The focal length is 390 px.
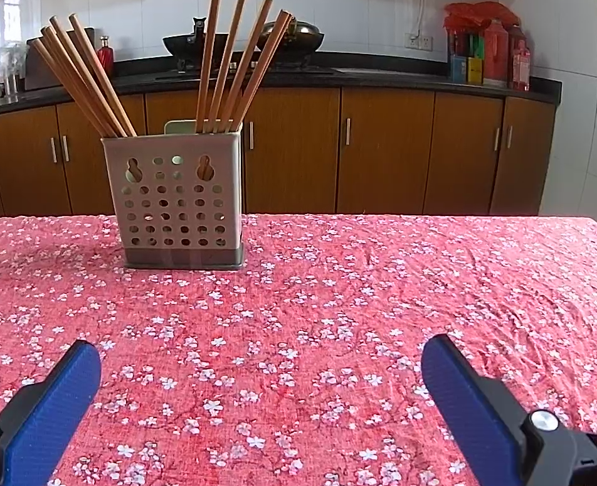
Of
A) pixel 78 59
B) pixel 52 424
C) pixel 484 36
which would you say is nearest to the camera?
pixel 52 424

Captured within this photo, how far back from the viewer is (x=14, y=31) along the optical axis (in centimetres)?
149.6

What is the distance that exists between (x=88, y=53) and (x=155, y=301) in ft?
0.78

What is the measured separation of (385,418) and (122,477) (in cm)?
17.1

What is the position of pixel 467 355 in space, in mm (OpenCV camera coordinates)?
(140, 92, 288)

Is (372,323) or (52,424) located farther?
(372,323)

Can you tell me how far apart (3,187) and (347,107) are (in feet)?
5.08

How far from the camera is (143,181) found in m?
0.35

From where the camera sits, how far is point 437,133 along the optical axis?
1.56 metres

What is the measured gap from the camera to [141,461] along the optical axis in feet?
0.63

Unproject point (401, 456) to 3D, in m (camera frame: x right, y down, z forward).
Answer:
(0.066, 0.132, 0.209)

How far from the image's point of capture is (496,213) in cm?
180.5

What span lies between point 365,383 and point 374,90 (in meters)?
1.40

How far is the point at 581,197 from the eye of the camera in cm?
150.1

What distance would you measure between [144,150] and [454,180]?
162.2 centimetres

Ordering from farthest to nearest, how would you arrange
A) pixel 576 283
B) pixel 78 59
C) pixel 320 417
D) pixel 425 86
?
pixel 425 86
pixel 576 283
pixel 78 59
pixel 320 417

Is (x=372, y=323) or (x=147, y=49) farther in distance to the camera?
(x=147, y=49)

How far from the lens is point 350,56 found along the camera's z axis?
190.0 cm

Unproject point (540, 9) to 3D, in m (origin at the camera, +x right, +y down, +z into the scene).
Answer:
(1.355, -1.229, 1.510)

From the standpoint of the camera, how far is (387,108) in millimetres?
1489

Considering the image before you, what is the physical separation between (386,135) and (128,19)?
1434 mm

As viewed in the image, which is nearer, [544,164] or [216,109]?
[216,109]

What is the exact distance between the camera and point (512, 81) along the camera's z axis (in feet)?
5.44
